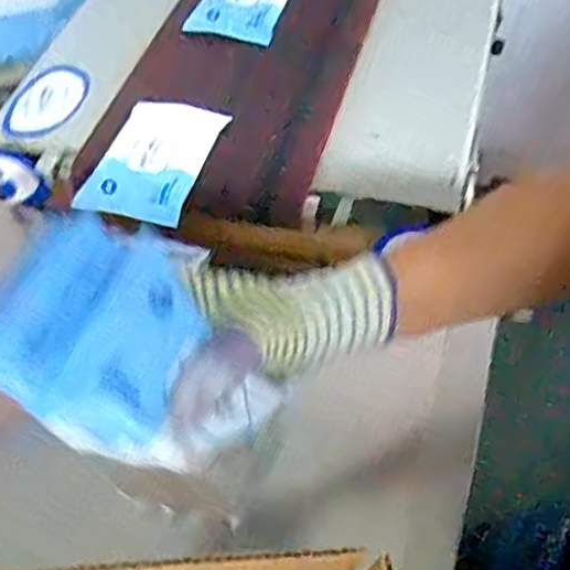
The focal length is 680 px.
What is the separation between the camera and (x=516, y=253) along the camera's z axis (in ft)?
1.31

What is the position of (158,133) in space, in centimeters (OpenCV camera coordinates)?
(-10.6, -12.5, 59.7)

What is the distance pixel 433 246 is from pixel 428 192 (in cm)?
16.7

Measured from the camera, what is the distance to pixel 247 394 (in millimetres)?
327

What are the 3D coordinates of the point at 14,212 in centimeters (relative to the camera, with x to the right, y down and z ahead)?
(-28.1, -7.3, 73.7)

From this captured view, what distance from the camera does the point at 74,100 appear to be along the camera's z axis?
710 mm

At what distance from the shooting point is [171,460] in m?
0.29

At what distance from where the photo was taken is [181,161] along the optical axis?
57.2 centimetres

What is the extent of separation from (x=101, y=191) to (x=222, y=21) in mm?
279

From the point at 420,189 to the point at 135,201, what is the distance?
233mm

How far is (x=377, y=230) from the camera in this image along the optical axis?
1.865ft

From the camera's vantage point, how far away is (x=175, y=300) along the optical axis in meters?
0.32

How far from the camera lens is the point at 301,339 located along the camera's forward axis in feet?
1.12

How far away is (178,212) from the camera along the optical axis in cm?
54.7

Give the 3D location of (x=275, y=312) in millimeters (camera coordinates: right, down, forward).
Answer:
(-5, 15, 345)
